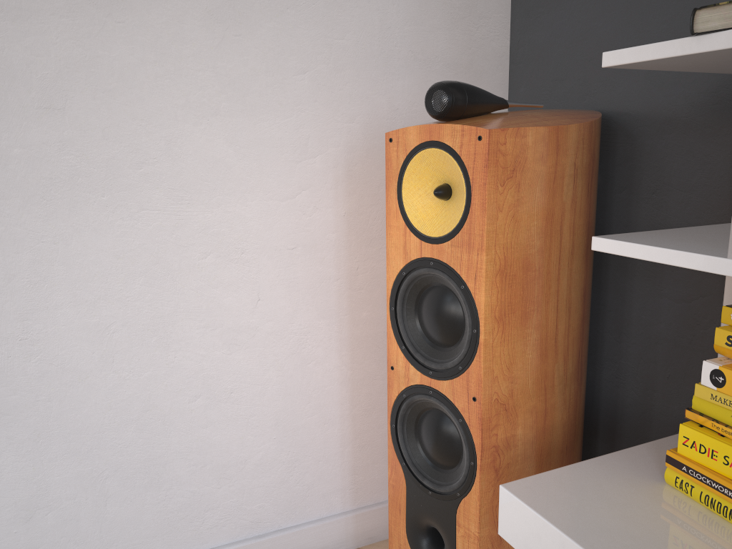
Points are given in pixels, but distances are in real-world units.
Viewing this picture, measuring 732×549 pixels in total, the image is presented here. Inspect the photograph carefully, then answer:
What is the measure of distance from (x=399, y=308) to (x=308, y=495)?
60 centimetres

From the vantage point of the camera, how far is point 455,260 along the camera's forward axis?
41.5 inches

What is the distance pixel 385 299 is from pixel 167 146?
60 cm

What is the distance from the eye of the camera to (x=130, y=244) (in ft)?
4.07

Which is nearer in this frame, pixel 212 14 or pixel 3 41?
pixel 3 41

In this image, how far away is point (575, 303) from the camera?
1158 millimetres

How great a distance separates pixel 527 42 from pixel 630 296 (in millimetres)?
632

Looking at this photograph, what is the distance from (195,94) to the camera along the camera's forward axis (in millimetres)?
1242

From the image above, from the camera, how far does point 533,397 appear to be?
1.11 meters

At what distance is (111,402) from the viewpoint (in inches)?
50.3

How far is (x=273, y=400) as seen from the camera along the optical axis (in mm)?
1428

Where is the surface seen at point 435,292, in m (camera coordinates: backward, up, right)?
(-1.12, -0.03, 0.12)

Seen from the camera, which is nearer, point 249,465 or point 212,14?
point 212,14

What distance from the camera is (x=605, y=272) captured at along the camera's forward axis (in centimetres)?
132

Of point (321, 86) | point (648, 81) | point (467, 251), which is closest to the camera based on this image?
point (467, 251)

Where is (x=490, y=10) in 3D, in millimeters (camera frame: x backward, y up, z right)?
(-1486, 619, 292)

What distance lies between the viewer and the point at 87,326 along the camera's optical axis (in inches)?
48.6

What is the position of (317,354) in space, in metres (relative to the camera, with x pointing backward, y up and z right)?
(-1.45, -0.18, -0.11)

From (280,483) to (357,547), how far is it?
286 millimetres

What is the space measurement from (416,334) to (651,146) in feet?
1.84

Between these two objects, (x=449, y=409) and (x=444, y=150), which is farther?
(x=449, y=409)

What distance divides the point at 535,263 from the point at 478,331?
15 centimetres

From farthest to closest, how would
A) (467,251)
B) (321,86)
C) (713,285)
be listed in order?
1. (321,86)
2. (713,285)
3. (467,251)
